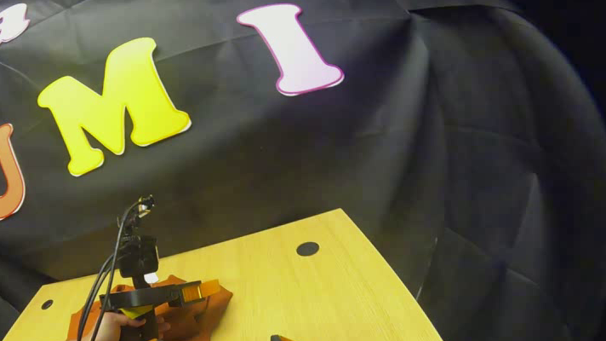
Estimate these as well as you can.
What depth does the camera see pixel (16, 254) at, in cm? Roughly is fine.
47 centimeters.
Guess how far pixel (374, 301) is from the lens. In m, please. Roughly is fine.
0.42 meters.
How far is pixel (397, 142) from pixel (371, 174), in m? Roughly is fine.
0.14 meters.
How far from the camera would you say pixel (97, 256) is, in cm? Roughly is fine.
60 centimeters.
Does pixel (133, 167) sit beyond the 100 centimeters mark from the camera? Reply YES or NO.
NO.
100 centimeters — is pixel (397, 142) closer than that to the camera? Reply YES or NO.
YES.
